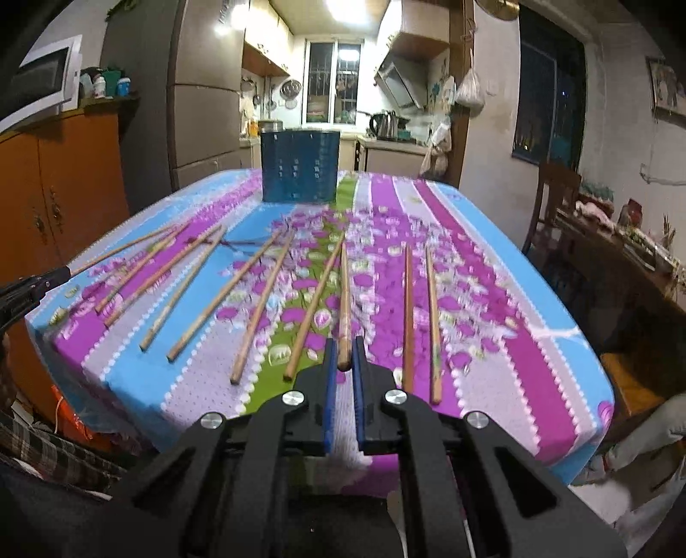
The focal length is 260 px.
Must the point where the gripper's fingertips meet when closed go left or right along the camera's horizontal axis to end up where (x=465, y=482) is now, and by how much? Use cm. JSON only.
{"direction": "right", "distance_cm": 2.9}

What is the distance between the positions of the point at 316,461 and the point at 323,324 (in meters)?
0.115

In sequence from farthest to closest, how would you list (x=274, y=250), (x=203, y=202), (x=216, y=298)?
(x=203, y=202)
(x=274, y=250)
(x=216, y=298)

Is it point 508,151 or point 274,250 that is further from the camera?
point 508,151

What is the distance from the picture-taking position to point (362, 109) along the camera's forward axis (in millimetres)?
3043

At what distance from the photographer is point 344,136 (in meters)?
2.821

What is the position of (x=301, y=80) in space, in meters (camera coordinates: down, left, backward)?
(-2.740, 0.586, -2.731)

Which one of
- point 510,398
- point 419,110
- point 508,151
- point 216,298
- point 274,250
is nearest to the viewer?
point 510,398

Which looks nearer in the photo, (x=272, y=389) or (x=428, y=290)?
(x=272, y=389)

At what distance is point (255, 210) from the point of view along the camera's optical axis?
441 mm

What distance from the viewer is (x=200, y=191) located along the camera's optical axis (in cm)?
57.1

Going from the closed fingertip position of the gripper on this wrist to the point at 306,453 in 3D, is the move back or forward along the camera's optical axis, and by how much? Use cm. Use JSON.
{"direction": "back", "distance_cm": 7.1}

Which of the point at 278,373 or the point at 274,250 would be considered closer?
the point at 278,373

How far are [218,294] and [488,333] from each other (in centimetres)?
25.9

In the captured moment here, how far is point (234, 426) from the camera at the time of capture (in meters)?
0.062

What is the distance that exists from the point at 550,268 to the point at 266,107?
3662mm

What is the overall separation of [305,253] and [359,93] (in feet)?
12.075

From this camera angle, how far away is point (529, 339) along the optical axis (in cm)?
20.8

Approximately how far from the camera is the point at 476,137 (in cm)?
127.2

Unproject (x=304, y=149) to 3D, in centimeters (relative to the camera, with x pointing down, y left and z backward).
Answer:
(-23.4, 7.0, -41.4)

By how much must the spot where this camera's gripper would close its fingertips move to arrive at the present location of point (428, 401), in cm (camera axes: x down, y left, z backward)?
(4.3, -5.6, -3.0)

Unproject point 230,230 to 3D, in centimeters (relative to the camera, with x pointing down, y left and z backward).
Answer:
(-8.0, 17.1, -36.5)

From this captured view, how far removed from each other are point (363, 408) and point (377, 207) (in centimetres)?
44.8

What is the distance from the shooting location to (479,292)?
270 millimetres

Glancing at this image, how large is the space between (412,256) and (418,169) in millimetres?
1616

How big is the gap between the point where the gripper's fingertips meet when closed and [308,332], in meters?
0.086

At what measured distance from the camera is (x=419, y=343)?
0.205 m
